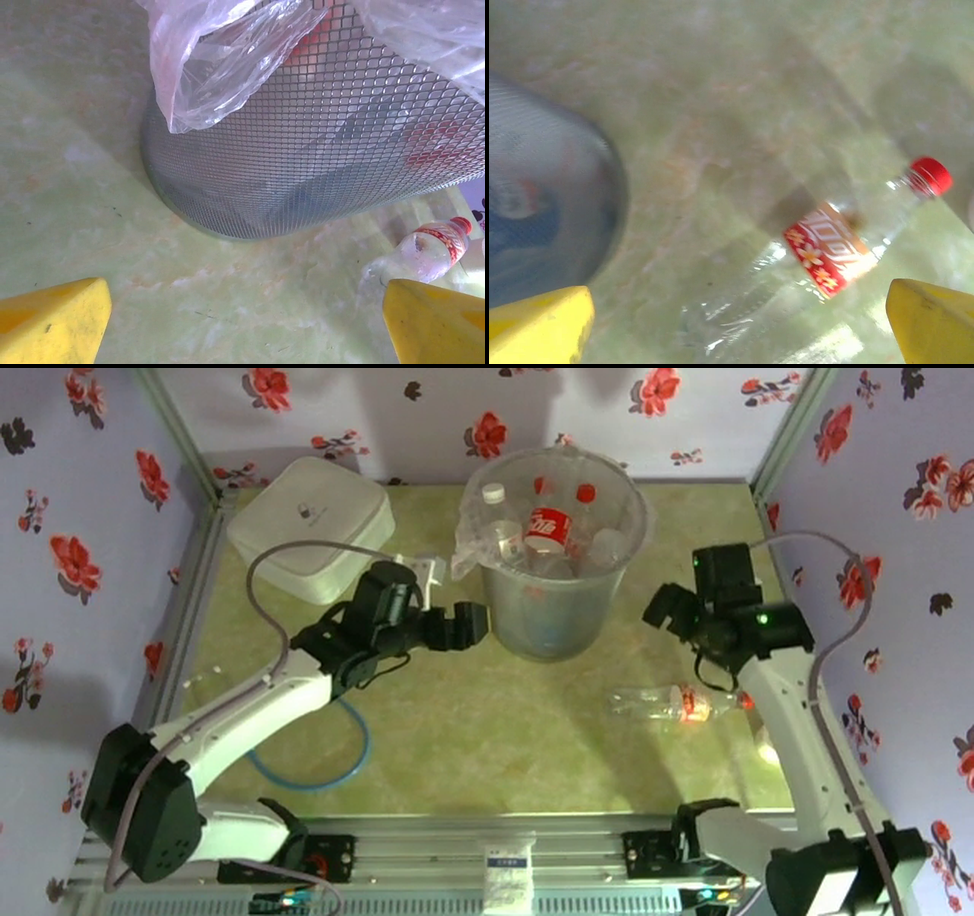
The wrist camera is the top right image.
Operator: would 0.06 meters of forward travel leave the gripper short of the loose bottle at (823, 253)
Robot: yes
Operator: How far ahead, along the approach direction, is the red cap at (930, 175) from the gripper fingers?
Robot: 0.128 meters
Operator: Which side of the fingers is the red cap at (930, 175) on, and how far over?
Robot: 0.143 meters right
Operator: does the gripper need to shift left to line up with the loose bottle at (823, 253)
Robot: no
